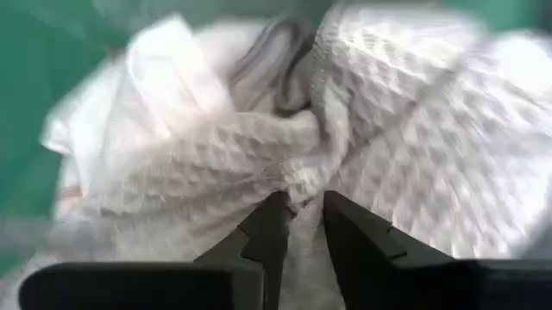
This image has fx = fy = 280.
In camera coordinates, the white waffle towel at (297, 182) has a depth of 11cm.
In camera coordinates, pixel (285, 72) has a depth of 13cm.
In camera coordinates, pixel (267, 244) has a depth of 7cm.
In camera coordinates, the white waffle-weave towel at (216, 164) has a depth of 11cm.
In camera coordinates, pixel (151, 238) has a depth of 12cm.
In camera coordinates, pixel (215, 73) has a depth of 13cm.
